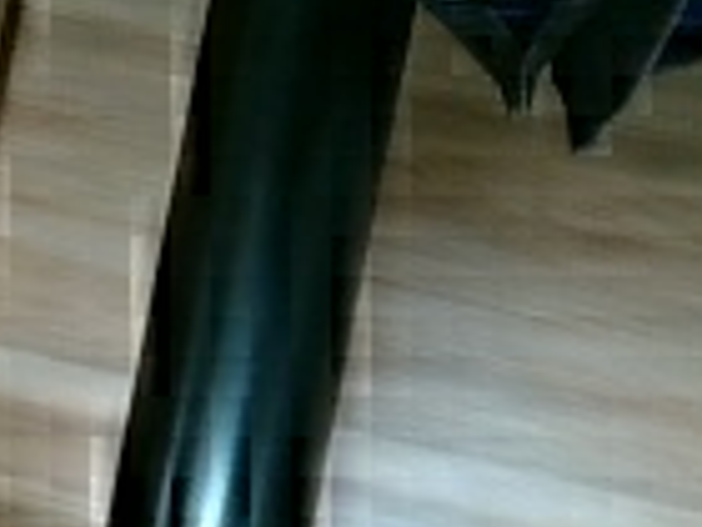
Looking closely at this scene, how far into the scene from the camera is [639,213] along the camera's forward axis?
22.8 centimetres

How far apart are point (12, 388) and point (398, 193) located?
0.063 m

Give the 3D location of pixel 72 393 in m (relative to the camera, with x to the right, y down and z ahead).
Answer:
(-0.040, 0.019, 0.221)

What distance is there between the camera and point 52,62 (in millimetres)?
226

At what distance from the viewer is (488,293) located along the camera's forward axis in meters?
0.227

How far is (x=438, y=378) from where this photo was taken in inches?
8.88

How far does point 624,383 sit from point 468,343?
0.023 meters

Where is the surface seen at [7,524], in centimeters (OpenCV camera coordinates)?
(-5.0, 3.8, 22.0)

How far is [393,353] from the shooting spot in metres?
0.226

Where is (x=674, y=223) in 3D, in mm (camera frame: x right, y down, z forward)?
(46, -6, 228)

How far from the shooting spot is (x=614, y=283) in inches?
8.94

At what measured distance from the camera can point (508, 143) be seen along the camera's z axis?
0.229 m

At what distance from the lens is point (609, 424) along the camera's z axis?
22.5cm

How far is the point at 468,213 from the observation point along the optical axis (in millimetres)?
227
